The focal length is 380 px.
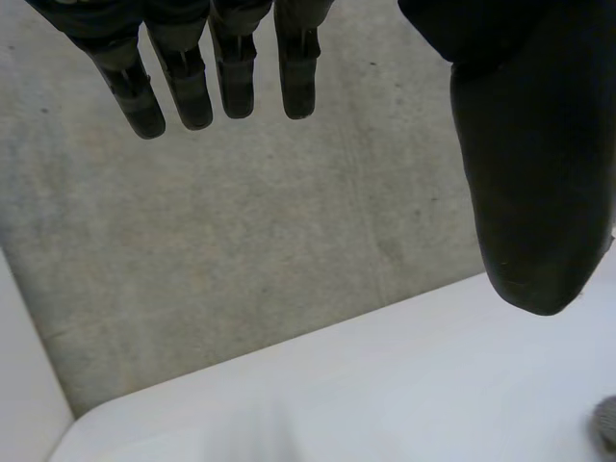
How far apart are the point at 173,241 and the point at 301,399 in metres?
0.321

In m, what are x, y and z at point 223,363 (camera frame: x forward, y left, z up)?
(0.653, 0.148, -0.224)

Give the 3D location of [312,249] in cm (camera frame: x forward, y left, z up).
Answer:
(66.7, -0.6, -2.7)

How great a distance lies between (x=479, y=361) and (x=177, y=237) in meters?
0.483

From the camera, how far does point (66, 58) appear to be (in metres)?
0.559

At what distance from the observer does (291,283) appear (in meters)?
0.667

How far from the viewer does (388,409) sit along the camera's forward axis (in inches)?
17.48

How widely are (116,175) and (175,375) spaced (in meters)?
0.348

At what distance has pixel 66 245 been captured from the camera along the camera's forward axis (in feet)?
1.933

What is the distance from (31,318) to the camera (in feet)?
1.927

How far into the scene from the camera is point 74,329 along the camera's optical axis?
607 millimetres

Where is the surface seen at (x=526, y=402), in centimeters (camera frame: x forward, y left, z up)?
(40.2, -23.4, -18.1)

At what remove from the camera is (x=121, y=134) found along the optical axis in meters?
0.585

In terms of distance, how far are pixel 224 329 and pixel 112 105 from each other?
1.325ft

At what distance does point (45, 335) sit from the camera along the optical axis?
60.0 cm

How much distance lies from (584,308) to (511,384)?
210 millimetres

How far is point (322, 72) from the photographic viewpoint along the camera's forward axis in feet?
2.072

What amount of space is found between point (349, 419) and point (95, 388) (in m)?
0.446
